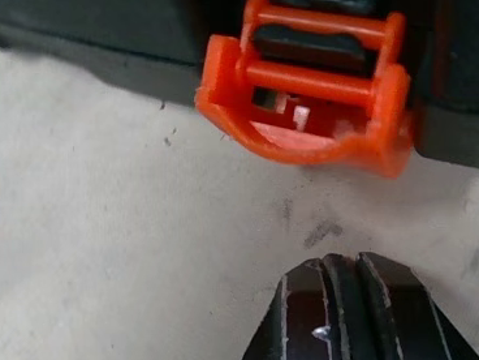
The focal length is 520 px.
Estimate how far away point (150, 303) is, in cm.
10.5
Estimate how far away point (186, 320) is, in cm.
10.2
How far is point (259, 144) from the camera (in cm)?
7.7
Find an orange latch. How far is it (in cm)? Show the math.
Location: (328, 118)
Edge pixels: (205, 69), (406, 97)
Span in the image = √((406 − 205)² + (97 − 69)²) = 203 px
Actual span ≈ 2.9 cm
Depth = focal length × actual span / span in the image = 520 × 2.9 / 203 = 7.4 cm
